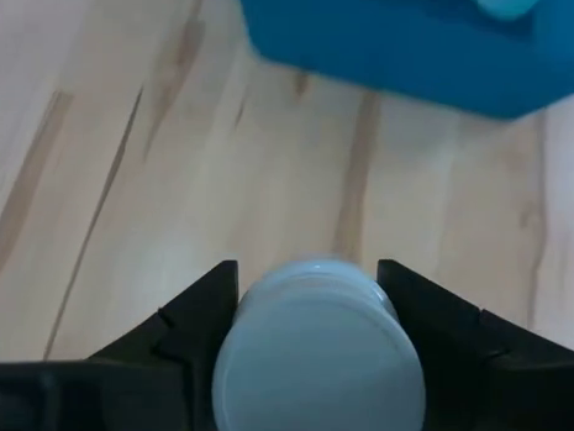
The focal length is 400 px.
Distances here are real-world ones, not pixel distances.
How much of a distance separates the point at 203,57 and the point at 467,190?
164 millimetres

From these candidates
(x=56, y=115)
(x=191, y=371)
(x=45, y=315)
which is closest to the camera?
(x=191, y=371)

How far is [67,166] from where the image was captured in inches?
7.97

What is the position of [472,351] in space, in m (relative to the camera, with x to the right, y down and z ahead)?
(0.029, 0.021, 0.063)

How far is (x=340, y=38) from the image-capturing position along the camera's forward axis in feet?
0.628

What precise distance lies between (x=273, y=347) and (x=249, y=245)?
139 mm

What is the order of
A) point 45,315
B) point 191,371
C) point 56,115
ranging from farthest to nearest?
point 56,115 > point 45,315 > point 191,371

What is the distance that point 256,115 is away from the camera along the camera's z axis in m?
0.219

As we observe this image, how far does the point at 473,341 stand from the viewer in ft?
0.211

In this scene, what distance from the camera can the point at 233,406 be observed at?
0.066m

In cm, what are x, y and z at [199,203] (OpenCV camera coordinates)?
(-4.5, -0.6, 20.5)

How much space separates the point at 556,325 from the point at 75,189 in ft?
0.842

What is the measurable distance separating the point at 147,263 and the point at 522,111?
0.213 metres

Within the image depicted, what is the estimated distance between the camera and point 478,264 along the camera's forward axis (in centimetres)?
21.3

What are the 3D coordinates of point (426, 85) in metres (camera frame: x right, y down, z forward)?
(0.074, -0.069, 0.215)

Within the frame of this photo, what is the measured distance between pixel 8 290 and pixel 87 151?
78 mm

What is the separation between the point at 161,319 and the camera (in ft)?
0.234

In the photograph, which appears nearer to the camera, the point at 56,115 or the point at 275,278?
the point at 275,278

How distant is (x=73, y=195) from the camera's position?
0.200 metres

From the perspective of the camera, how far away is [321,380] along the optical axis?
0.066 meters

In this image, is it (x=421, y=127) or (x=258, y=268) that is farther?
(x=421, y=127)

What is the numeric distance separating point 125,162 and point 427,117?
0.167m

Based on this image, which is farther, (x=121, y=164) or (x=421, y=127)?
(x=421, y=127)
